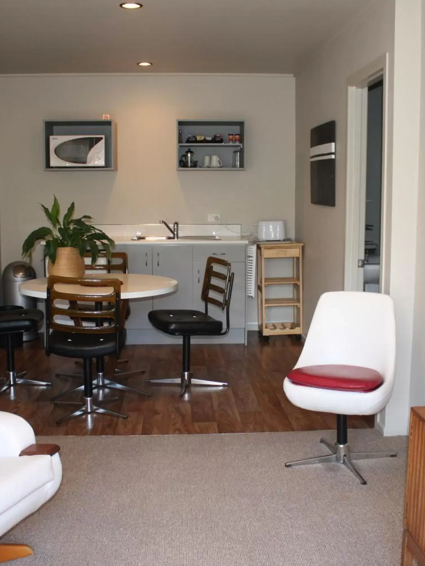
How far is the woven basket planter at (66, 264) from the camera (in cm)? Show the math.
Opposite edges: (49, 265), (84, 265)
Physical size ≈ 23.3 cm
Size in the image = 84 - 49 = 35 px
Focal length ≈ 700 px
Distance = focal length × physical size / size in the image = 700 × 23.3 / 35 = 466.0 cm
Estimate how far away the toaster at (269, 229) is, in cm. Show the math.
Opposite edges: (256, 230), (285, 230)
Physical size ≈ 27.7 cm
Size in the image = 285 - 256 = 29 px
Distance = focal length × physical size / size in the image = 700 × 27.7 / 29 = 668.6 cm
